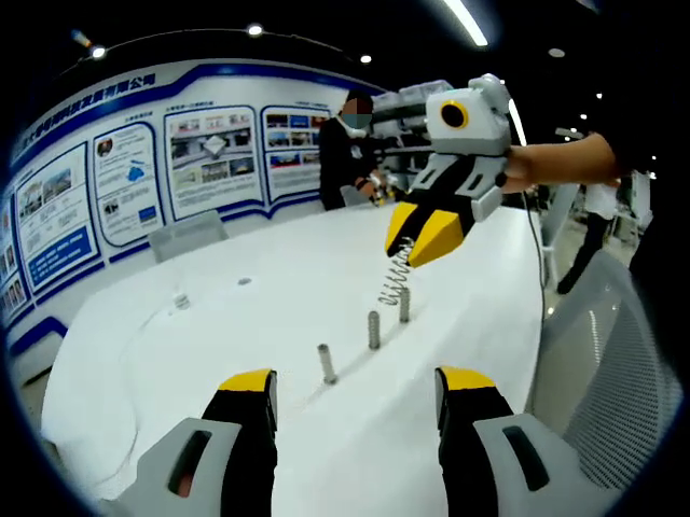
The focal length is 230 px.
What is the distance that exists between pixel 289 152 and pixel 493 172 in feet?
8.245

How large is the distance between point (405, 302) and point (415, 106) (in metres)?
2.526

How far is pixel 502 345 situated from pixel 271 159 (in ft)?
8.065

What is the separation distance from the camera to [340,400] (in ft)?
0.731

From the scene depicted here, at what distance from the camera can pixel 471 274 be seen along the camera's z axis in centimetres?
47.6

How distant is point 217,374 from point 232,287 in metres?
0.291

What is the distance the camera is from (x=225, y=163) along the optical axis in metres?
1.790

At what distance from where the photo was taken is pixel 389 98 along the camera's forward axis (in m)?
2.182

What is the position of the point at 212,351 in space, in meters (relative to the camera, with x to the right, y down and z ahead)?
(-0.220, 0.140, 0.294)

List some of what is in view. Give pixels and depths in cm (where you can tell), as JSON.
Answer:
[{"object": "table", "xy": [162, 354]}, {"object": "spring", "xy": [398, 278]}, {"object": "pins", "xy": [373, 329], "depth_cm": 28.4}]

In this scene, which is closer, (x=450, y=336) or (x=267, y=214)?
(x=450, y=336)

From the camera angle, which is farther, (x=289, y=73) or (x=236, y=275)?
(x=289, y=73)

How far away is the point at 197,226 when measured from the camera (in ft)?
3.106

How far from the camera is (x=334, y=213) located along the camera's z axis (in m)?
1.295

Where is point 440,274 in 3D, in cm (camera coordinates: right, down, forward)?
(20.1, 2.3, 49.0)

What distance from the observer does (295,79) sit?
6.447ft

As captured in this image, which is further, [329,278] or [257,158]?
[257,158]

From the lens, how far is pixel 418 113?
7.571 ft
